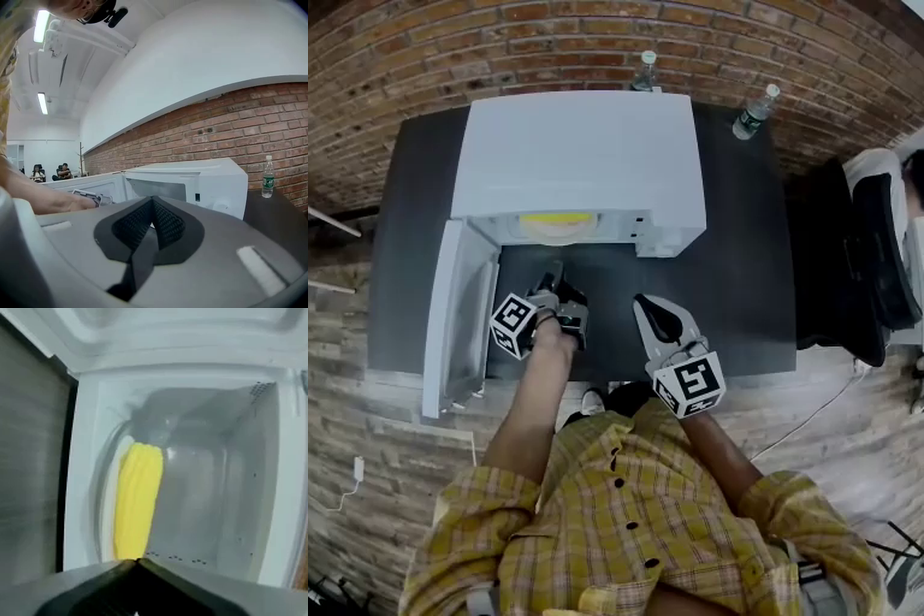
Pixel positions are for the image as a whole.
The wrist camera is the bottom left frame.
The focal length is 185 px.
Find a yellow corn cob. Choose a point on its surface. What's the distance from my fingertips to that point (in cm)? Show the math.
Where the fingertips would meet: pixel (150, 557), depth ≈ 11.0 cm
Yellow corn cob: pixel (138, 497), depth ≈ 21.5 cm
Ahead = object depth − fingertip depth = 21.5 − 11.0 = 10.5 cm
Right of the fingertips ≈ -0.7 cm
Down from the fingertips ≈ -2.5 cm
Distance = √(ahead² + right² + down²) = √(10.5² + (-0.7)² + (-2.5)²) = 10.8 cm
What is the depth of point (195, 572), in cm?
8.4
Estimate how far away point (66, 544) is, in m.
0.192
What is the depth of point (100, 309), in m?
0.106
